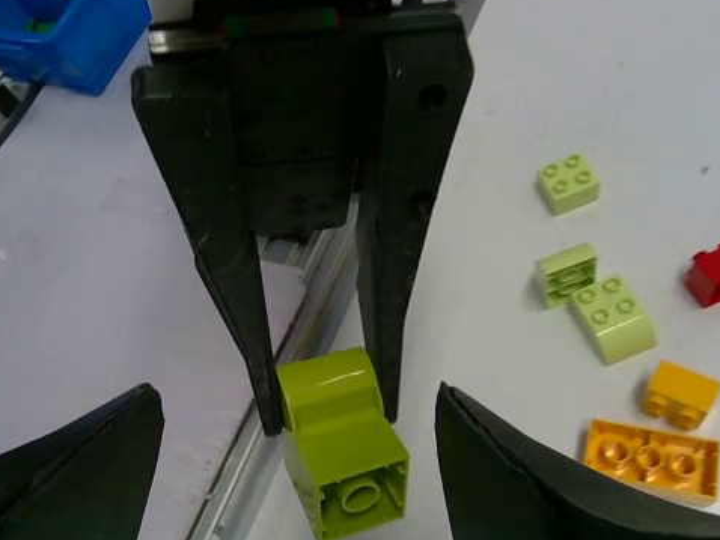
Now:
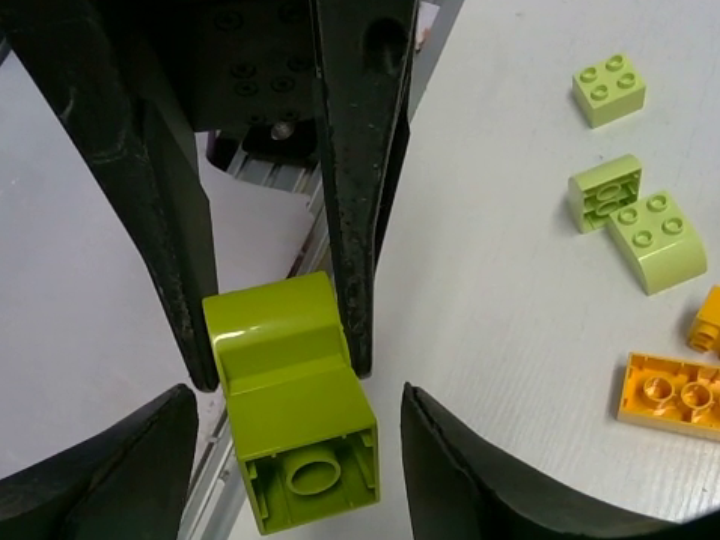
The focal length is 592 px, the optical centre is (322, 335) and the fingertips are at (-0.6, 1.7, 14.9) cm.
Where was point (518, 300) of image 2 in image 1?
[493, 368]
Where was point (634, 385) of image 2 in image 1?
[596, 448]
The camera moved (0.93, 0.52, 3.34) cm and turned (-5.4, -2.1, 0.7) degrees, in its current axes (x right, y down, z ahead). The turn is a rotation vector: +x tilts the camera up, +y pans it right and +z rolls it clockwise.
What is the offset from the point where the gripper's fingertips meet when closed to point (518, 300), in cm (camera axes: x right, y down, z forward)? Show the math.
Same point in image 1: (493, 368)
Lens distortion: small, but the point shifts too little to triangulate reliably
Depth by eye ≈ 35.2 cm
Right of the camera = (x - centre x) × depth / focal length = (518 - 322) × 35.2 / 592 = 11.7 cm
Down from the camera = (y - centre y) × depth / focal length = (300 - 335) × 35.2 / 592 = -2.1 cm
From the fingertips = (right, down, depth) - fingertips = (11.7, -2.1, 35.2) - (-0.6, 1.7, 14.9) = (12.3, -3.8, 20.3) cm
Between the fingers? no
